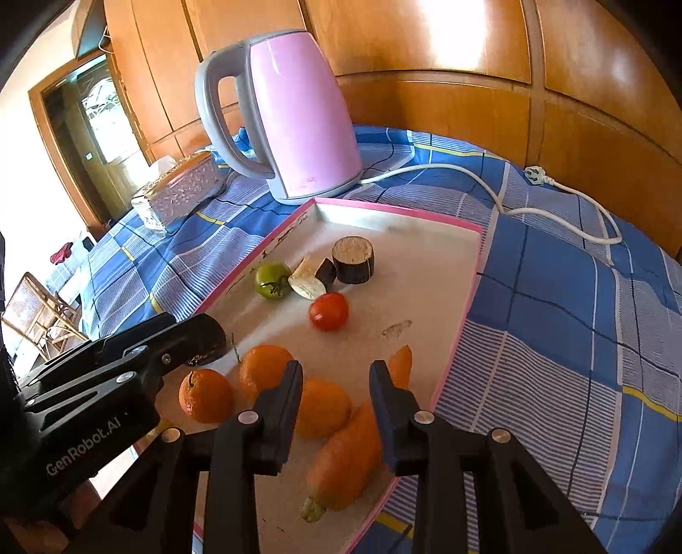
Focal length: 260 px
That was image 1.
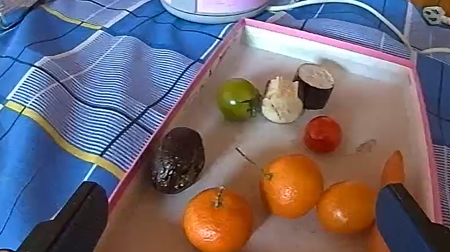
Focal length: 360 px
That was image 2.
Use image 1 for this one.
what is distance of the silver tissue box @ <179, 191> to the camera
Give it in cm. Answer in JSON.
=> {"result_cm": 38.5}
